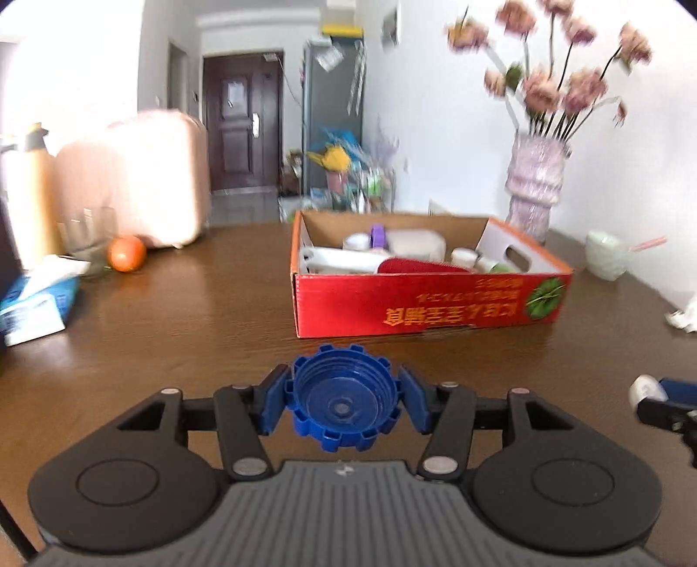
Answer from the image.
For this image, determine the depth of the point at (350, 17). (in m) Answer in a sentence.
The range from the camera to the point at (350, 17) is 2.645 m.

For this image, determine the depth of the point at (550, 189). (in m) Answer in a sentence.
The range from the camera to the point at (550, 189) is 0.558 m.

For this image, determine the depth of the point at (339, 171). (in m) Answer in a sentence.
The range from the camera to the point at (339, 171) is 2.477 m.

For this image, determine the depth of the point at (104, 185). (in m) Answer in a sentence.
The range from the camera to the point at (104, 185) is 0.415 m.

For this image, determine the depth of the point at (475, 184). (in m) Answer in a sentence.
The range from the camera to the point at (475, 184) is 1.185 m.

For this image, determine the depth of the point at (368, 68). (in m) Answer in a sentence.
The range from the camera to the point at (368, 68) is 2.357 m.

